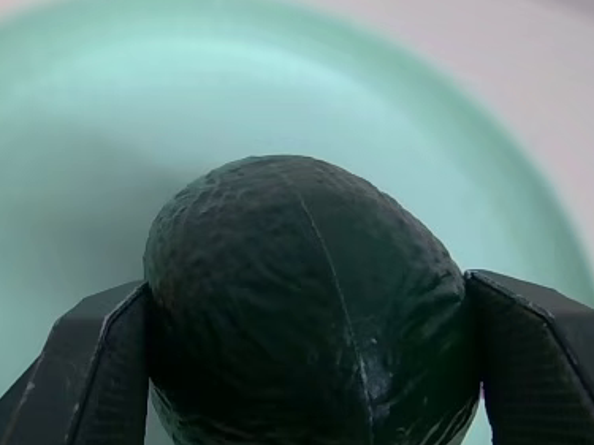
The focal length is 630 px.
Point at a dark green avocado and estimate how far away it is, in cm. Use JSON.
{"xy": [311, 342], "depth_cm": 7.7}
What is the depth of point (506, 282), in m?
0.091
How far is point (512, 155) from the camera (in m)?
0.201
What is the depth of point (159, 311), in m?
0.092
